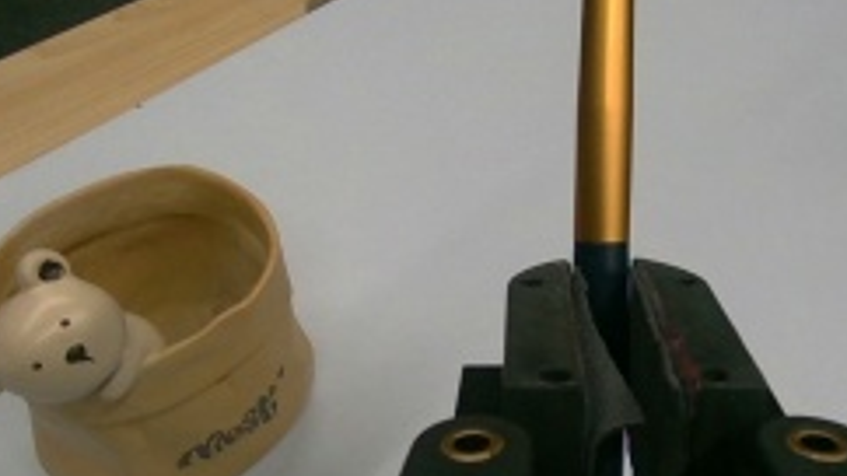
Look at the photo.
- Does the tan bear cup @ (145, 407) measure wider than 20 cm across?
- No
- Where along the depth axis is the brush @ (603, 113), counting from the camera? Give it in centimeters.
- About 10 cm.
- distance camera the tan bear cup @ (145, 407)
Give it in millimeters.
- The depth is 192 mm.
